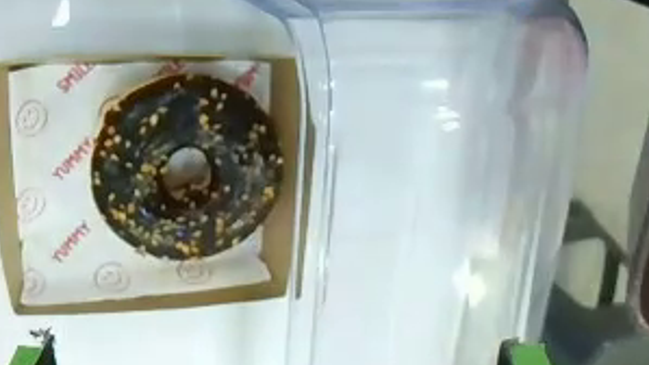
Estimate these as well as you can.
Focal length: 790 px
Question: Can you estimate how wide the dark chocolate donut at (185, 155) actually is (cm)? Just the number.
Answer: 9.1

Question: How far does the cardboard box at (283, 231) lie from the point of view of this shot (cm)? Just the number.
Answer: 40.0

